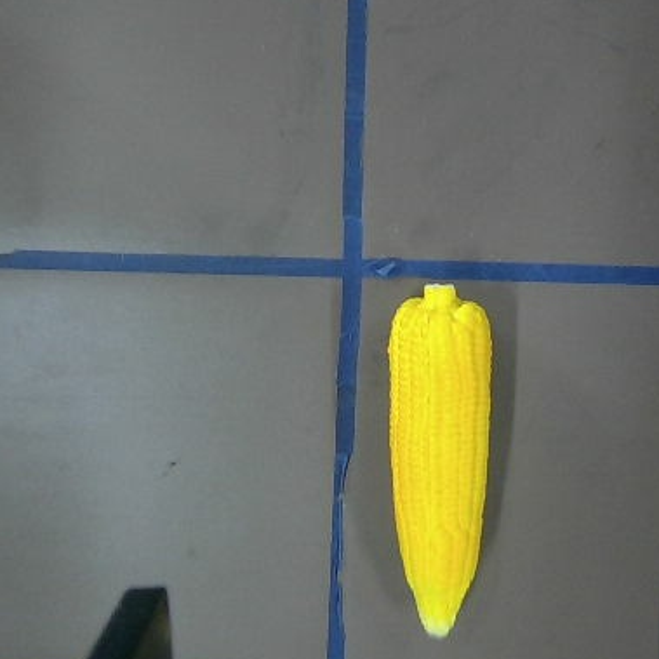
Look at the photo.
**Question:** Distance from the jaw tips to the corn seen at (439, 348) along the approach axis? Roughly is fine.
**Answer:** 22 cm

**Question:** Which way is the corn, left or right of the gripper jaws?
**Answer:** right

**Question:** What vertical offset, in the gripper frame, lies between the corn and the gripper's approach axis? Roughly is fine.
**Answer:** up 2 cm

